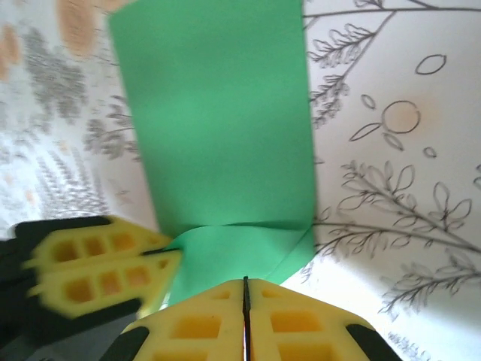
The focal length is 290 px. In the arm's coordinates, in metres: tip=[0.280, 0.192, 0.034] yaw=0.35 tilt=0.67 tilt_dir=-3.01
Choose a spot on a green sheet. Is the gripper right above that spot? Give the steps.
Green sheet: at (214, 69)
Spot straight below the gripper: (286, 257)
Gap right in the picture ~ -0.033 m
Gap up in the picture ~ 0.068 m
Picture right, in the arm's axes = (cos(yaw), sin(yaw)) = (cos(0.35), sin(0.35)) = (0.939, 0.343)
Picture up, in the arm's axes = (-sin(yaw), cos(yaw)) = (-0.343, 0.939)
Move = gap right * picture right + gap up * picture up = -0.033 * (0.939, 0.343) + 0.068 * (-0.343, 0.939) = (-0.054, 0.053) m
Target = tip + move = (0.280, 0.192) + (-0.054, 0.053) = (0.226, 0.245) m
Distance to move = sqrt((-0.054)**2 + 0.053**2) = 0.076 m
Lined up (within 0.02 m)? 0.076 >= 0.02, so no
